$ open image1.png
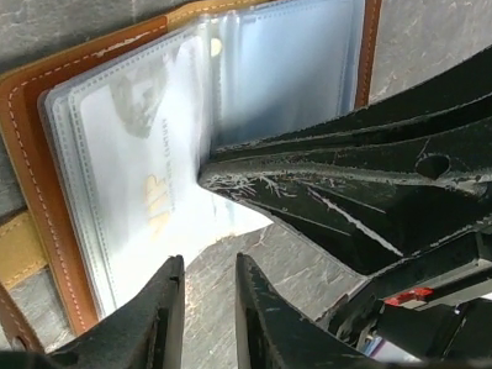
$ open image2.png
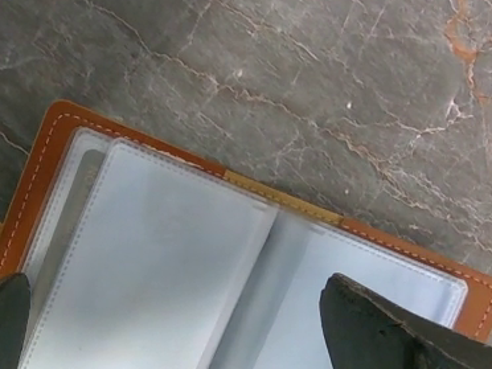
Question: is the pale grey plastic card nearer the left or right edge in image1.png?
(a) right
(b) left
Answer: (b) left

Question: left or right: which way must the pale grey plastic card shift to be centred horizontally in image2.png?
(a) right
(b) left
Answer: (a) right

